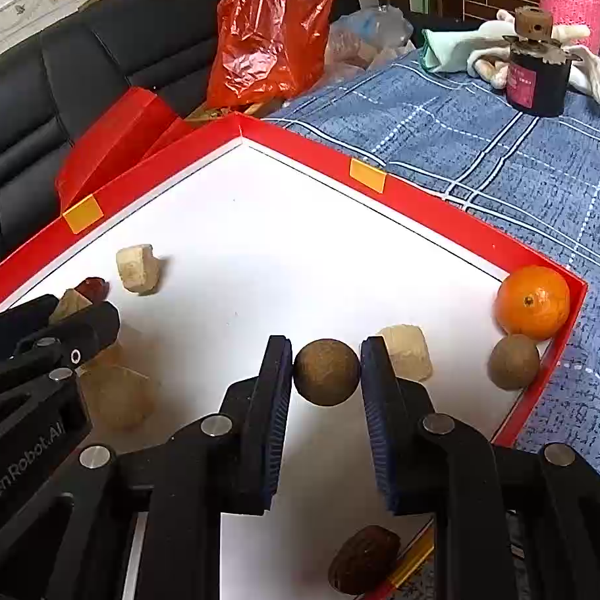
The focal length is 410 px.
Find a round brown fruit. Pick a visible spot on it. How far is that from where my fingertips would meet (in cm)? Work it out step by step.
Where the fingertips would meet: at (326, 356), depth ≈ 12.9 cm
Round brown fruit: at (327, 373), depth ≈ 11.1 cm
Forward = object depth − fingertip depth = 11.1 − 12.9 = -1.8 cm
Right of the fingertips ≈ 0.0 cm
Down from the fingertips ≈ 0.0 cm
Total distance = √(forward² + right² + down²) = √((-1.8)² + 0.0² + 0.0²) = 1.8 cm
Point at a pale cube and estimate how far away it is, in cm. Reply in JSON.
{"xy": [408, 350], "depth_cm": 14.5}
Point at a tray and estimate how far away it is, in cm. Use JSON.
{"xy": [440, 215], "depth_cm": 20.6}
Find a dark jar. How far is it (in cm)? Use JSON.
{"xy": [537, 77], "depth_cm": 28.2}
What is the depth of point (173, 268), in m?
0.22
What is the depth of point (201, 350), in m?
0.18
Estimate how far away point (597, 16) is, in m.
0.31
